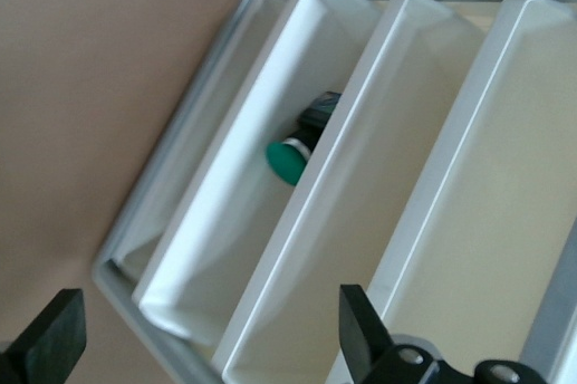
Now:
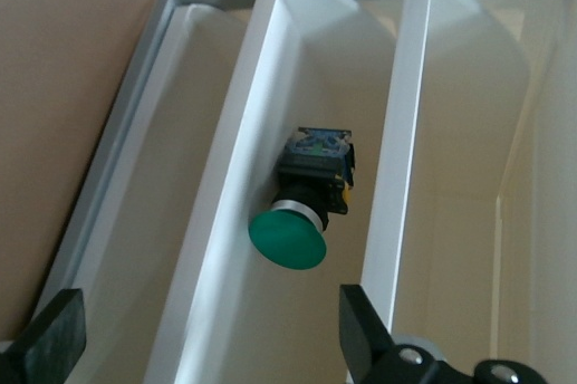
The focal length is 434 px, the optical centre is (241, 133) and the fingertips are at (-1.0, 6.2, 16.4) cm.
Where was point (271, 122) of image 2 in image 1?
[297, 86]
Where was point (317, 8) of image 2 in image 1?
[343, 4]
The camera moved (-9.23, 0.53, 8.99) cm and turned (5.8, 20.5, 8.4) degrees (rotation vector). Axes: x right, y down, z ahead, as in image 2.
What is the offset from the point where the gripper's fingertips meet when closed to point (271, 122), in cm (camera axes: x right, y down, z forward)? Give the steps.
In image 1: (297, 86)
Lens distortion: small
Corrected for the turn = (297, 86) rotated by (-5.8, -20.5, -8.4) degrees = (136, 134)
Shift in x = 136 - 271 = -135 px
Pixels from centre = 136 - 241 = -105 px
Depth = (focal length * move right - pixels from centre * move ahead) / shift = (434 * (-9.23) - (-105) * 8.99) / (-135) = (-4005.82 - (-943.95)) / (-135) = -3061.87 / (-135) = 22.7 cm
Right of the camera = (x - centre x) * depth / focal length = (271 - 241) * 22.7 / 434 = 1.6 cm
Down from the camera = (y - centre y) * depth / focal length = (122 - 133) * 22.7 / 434 = -0.6 cm
Offset = (right, down, depth) - fingertips = (1.6, -0.6, 22.7) - (-1.0, 6.2, 16.4) = (2.6, -6.8, 6.3) cm
Between the fingers? no
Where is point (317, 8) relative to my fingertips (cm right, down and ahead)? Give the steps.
In image 1: (343, 4)
Lens distortion: small
Corrected for the turn = (343, 4) rotated by (-5.8, -20.5, -8.4) degrees = (169, 50)
Shift in x = 169 - 317 = -148 px
Pixels from centre = 169 - 241 = -72 px
Depth = (focal length * move right - pixels from centre * move ahead) / shift = (434 * (-9.23) - (-72) * 8.99) / (-148) = (-4005.82 - (-647.28)) / (-148) = -3358.54 / (-148) = 22.7 cm
Right of the camera = (x - centre x) * depth / focal length = (317 - 241) * 22.7 / 434 = 4.0 cm
Down from the camera = (y - centre y) * depth / focal length = (8 - 133) * 22.7 / 434 = -6.5 cm
Offset = (right, down, depth) - fingertips = (4.0, -6.5, 22.7) - (-1.0, 6.2, 16.4) = (5.0, -12.7, 6.3) cm
Between the fingers? no
